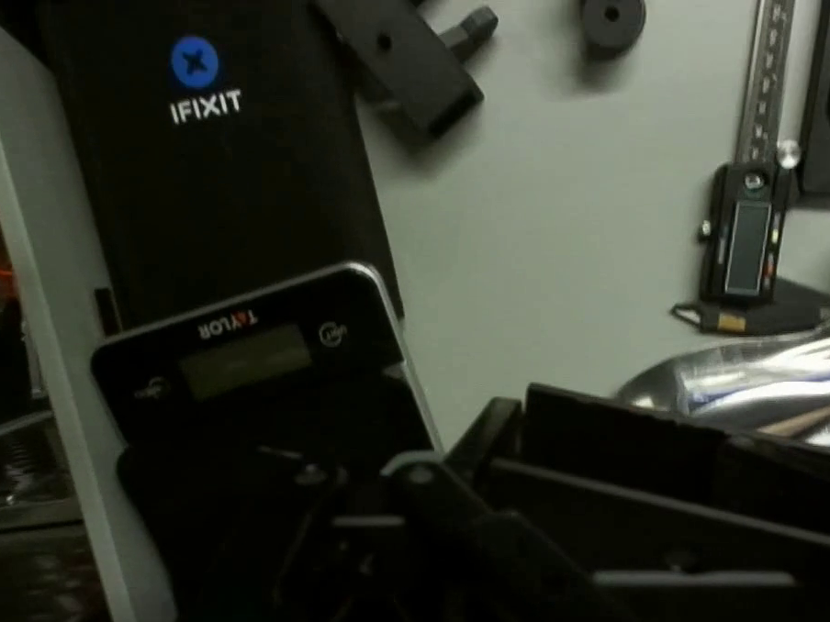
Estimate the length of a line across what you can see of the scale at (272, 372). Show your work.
Physical span ≈ 14.6 cm
Edge pixels: (126, 442), (406, 352)
Span in the image = √((406 − 126)² + (442 − 352)²) = 294 px
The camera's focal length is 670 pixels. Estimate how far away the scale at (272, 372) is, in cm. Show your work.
Depth = focal length × physical span / span in the image = 670 × 14.6 / 294 = 33.3 cm
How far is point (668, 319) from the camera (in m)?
0.329
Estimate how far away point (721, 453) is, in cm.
14.7
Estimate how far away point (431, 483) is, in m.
0.117
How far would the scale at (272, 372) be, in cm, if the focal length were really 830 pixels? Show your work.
Depth = focal length × physical span / span in the image = 830 × 14.6 / 294 = 41.2 cm
